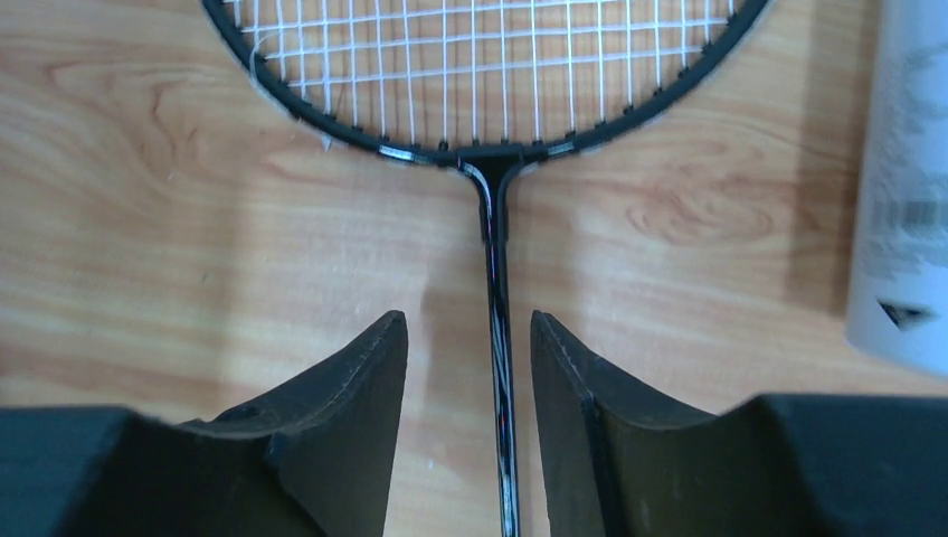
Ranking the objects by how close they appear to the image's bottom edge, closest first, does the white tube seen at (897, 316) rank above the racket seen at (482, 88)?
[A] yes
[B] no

[A] yes

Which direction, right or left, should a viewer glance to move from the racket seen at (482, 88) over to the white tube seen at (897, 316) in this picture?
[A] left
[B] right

[B] right

